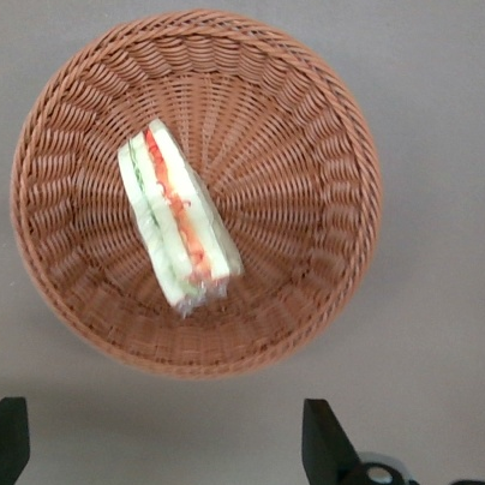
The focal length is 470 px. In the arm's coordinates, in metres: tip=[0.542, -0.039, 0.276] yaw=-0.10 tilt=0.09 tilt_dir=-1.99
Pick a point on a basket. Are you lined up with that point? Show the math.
Basket: at (82, 129)
Going straight down, the gripper lands at: (190, 279)
Error right in the image ≈ -0.093 m
Error up in the image ≈ 0.099 m
Image right, in the arm's axes = (cos(yaw), sin(yaw)) = (cos(-0.10), sin(-0.10)) = (0.995, -0.100)
Image up, in the arm's axes = (-sin(yaw), cos(yaw)) = (0.100, 0.995)
Move = error right · image right + error up · image up = -0.093 · (0.995, -0.100) + 0.099 · (0.100, 0.995) = (-0.083, 0.108) m
Goal = tip + move = (0.542, -0.039) + (-0.083, 0.108) = (0.459, 0.069) m
Length of the move = √((-0.083)² + 0.108²) = 0.136 m
Lined up (within 0.02 m)? 0.136 ≥ 0.02, so no
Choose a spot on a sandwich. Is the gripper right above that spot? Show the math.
Sandwich: at (178, 220)
Going straight down, the gripper lands at: (190, 279)
Error right in the image ≈ -0.010 m
Error up in the image ≈ 0.035 m
Image right, in the arm's axes = (cos(yaw), sin(yaw)) = (cos(-0.10), sin(-0.10)) = (0.995, -0.100)
Image up, in the arm's axes = (-sin(yaw), cos(yaw)) = (0.100, 0.995)
Move = error right · image right + error up · image up = -0.010 · (0.995, -0.100) + 0.035 · (0.100, 0.995) = (-0.006, 0.036) m
Goal = tip + move = (0.542, -0.039) + (-0.006, 0.036) = (0.536, -0.003) m
Length of the move = √((-0.006)² + 0.036²) = 0.036 m
Lined up (within 0.02 m)? 0.036 ≥ 0.02, so no
